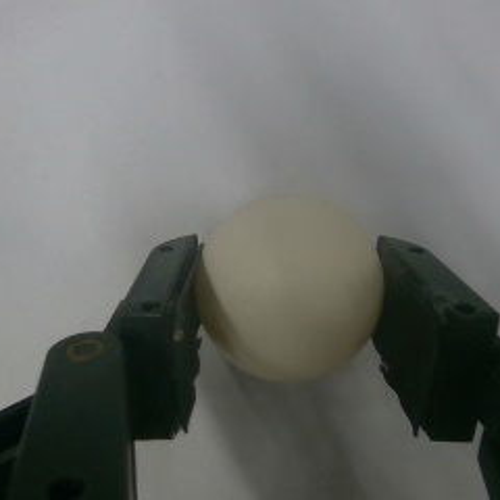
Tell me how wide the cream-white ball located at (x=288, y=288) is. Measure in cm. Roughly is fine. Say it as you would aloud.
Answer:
Three centimetres.
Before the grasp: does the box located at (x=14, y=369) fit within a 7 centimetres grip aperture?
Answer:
Box not visible.
